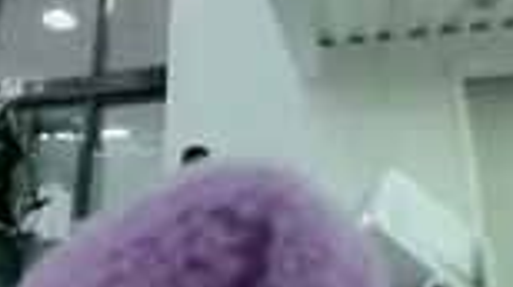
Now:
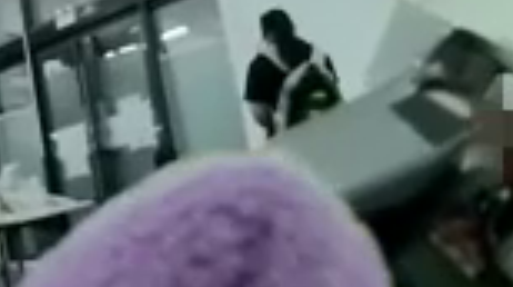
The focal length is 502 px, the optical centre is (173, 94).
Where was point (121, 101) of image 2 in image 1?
[44, 187]
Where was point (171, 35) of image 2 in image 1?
[111, 134]
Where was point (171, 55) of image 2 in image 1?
[106, 154]
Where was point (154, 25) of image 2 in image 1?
[98, 121]
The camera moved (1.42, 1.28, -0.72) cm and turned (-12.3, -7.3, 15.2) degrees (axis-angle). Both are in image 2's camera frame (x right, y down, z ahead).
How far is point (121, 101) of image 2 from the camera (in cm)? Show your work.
In image 1: (44, 187)
Lens distortion: small
Without the rotation = (44, 187) rotated by (12.3, 7.3, -15.2) degrees = (125, 99)
Parallax in x = 125 - 121 = 4 px, too small to triangulate
Estimated depth ~ 533.0 cm
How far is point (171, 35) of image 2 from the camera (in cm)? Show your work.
In image 1: (111, 134)
Lens distortion: small
Without the rotation = (111, 134) rotated by (12.3, 7.3, -15.2) degrees = (173, 33)
Parallax in x = 173 - 171 = 2 px, too small to triangulate
Estimated depth ~ 503.6 cm
